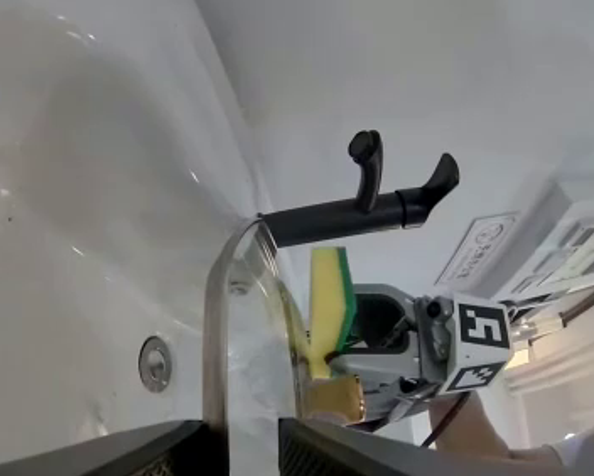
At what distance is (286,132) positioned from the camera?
0.296 metres

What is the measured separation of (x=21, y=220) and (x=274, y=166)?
0.275 meters

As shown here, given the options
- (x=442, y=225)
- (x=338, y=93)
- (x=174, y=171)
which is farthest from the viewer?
(x=442, y=225)

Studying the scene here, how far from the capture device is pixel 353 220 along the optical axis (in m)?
0.238

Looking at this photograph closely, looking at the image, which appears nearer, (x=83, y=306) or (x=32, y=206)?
(x=32, y=206)

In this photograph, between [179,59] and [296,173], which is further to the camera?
[296,173]

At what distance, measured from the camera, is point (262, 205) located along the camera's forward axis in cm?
29.1

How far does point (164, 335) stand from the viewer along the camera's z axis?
19.9cm

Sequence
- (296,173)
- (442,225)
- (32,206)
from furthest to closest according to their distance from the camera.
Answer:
(442,225), (296,173), (32,206)

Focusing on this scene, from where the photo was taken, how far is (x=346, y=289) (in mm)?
210

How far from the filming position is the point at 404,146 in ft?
1.126

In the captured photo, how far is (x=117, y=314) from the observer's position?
0.145 metres

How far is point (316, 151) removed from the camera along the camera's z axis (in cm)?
32.3

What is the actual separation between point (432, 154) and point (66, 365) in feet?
1.494

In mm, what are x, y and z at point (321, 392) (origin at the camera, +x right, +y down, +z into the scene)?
(26, 129, 194)

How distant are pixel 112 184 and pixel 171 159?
3.9cm

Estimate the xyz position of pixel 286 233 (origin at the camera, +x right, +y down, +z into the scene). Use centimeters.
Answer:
(-1.0, -0.4, 23.6)

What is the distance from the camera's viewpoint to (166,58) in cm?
13.6

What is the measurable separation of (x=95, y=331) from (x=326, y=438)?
0.487ft

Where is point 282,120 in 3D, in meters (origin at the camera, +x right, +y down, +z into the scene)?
(-0.012, -0.131, 0.285)

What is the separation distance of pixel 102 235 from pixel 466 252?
659 millimetres

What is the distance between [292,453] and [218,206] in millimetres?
175

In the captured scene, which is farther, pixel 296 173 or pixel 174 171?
pixel 296 173
